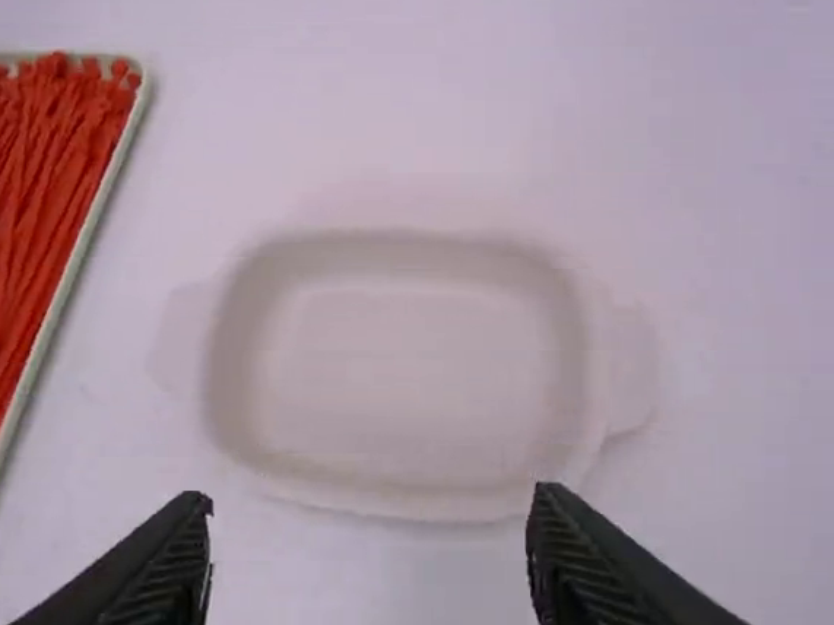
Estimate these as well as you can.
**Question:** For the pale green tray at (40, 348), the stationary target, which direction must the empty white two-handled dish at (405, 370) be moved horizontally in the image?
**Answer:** left

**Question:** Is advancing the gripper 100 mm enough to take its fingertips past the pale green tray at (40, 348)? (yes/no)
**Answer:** no

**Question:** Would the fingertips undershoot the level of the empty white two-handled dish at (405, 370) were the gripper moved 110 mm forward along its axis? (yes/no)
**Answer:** yes

